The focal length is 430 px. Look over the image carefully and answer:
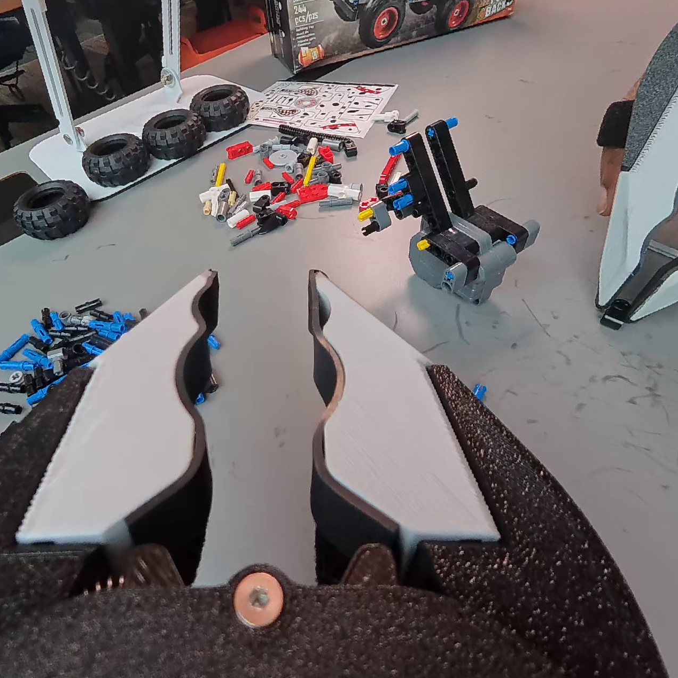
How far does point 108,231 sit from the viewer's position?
1.004ft

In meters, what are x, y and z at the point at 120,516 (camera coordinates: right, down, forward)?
(-0.033, 0.027, 0.061)

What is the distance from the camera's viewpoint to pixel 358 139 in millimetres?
369

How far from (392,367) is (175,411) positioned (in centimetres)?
4.7

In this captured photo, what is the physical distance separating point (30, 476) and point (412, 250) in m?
0.224

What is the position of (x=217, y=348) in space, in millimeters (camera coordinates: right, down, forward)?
(-69, 5, 232)

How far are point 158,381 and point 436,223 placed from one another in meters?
0.180

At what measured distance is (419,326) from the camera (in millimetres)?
240

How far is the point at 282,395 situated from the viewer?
0.215 meters

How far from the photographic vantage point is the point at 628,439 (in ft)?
0.654

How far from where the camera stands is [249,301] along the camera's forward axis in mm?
256

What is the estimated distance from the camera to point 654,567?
170mm

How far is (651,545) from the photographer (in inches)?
6.87

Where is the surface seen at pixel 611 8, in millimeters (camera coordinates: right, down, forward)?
(286, -357, 503)

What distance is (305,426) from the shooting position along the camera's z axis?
0.204 metres
